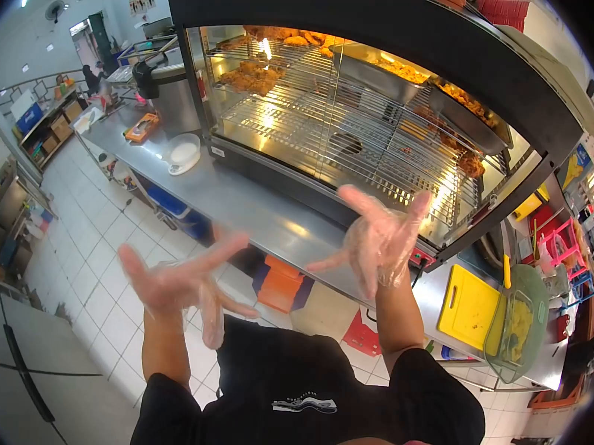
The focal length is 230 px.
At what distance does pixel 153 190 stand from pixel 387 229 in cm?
133.0

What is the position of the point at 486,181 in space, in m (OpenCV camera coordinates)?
(0.489, -0.107, 0.424)

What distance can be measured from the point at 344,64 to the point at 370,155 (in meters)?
0.380

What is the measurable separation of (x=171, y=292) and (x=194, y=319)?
1.272m

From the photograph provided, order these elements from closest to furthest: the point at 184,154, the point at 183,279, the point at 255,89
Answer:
1. the point at 183,279
2. the point at 255,89
3. the point at 184,154

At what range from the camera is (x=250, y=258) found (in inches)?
44.55

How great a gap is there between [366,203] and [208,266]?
190 mm

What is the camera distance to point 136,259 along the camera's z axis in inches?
7.92

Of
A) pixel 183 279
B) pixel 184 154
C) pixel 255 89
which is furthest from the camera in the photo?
pixel 184 154

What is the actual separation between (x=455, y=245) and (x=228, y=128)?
929 millimetres

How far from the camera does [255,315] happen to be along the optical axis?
0.274 m

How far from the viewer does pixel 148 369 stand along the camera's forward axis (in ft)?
0.913

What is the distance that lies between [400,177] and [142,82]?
3.343 ft

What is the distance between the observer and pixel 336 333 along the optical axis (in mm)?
991

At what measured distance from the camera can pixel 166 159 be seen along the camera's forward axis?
789 millimetres

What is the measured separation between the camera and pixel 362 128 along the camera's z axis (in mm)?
755

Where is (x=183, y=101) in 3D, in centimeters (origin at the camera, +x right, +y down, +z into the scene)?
(-46.4, -51.2, 76.8)

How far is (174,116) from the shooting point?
816 millimetres

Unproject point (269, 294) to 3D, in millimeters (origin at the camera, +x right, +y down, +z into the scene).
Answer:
(-132, 351, 1071)

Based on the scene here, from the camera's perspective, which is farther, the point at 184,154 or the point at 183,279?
the point at 184,154

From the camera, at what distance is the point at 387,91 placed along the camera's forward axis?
0.382 metres
